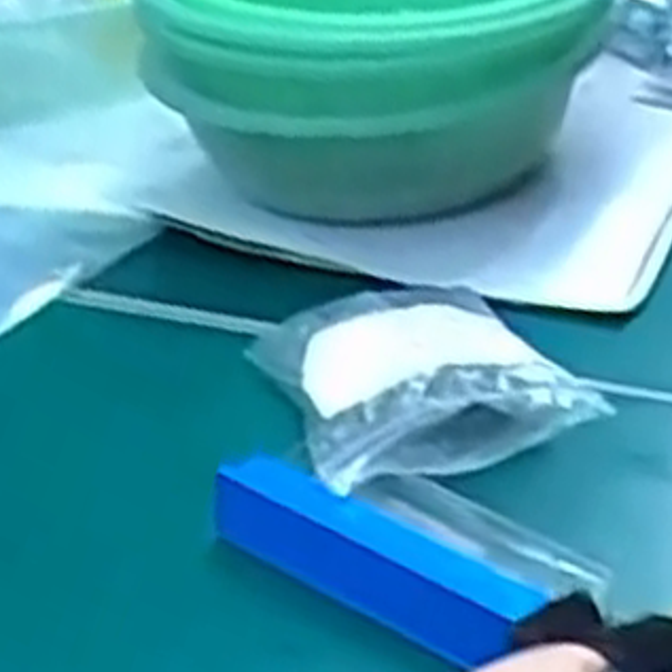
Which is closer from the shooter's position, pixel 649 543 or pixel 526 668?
pixel 526 668

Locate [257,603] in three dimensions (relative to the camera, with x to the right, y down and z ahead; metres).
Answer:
(-0.022, 0.076, 0.440)

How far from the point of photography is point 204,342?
0.555 meters

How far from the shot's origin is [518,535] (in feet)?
1.394

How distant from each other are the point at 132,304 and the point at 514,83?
0.540 feet

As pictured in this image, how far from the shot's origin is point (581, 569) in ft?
1.361

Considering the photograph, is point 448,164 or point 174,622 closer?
point 174,622

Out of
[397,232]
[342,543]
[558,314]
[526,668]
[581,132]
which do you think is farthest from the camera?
[581,132]

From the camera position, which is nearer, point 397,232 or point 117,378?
point 117,378

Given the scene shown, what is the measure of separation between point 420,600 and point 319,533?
1.50 inches

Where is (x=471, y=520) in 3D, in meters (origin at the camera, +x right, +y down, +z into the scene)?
(0.039, 0.053, 0.435)

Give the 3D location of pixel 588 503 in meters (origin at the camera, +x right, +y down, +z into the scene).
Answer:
(0.073, 0.049, 0.439)

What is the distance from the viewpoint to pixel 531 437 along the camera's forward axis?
44.4 centimetres

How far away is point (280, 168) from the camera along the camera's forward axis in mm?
597

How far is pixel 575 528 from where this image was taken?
0.427 meters

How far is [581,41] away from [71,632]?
280 millimetres

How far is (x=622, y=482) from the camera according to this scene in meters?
0.448

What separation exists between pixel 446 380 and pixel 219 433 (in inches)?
3.43

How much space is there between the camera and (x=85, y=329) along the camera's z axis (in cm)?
56.4

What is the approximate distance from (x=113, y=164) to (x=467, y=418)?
11.14 inches

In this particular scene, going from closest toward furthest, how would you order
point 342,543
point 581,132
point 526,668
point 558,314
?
point 526,668 → point 342,543 → point 558,314 → point 581,132

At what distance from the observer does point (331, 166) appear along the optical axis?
58.5 centimetres

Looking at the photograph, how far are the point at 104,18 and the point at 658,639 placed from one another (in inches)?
17.96
